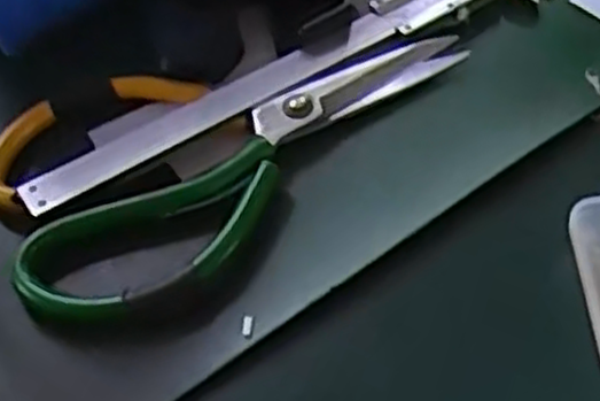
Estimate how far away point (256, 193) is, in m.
0.340
